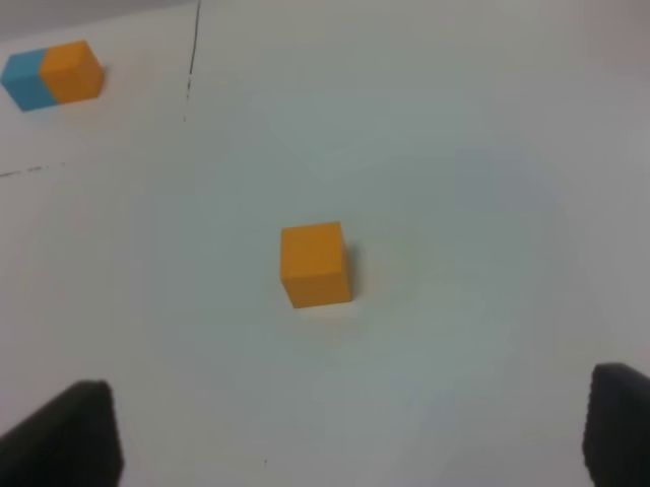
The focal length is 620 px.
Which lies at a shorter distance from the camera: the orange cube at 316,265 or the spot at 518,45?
orange cube at 316,265
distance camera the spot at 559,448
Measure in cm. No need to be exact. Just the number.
29
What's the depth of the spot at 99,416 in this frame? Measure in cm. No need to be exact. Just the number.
11
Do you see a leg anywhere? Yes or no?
no
